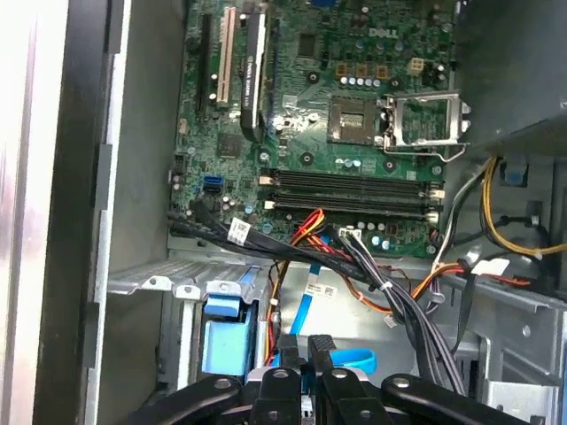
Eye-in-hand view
In camera coordinates, the motherboard at pixel (328, 106) has a depth of 12.5 inches.
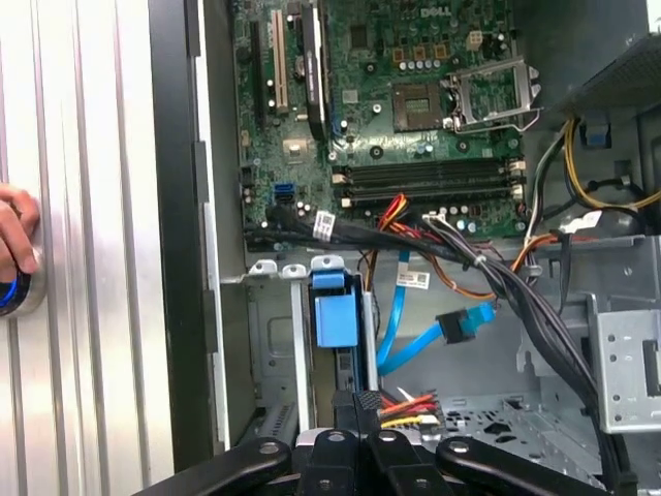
In camera coordinates, the point at (569, 38) has a depth of 11.2 inches.
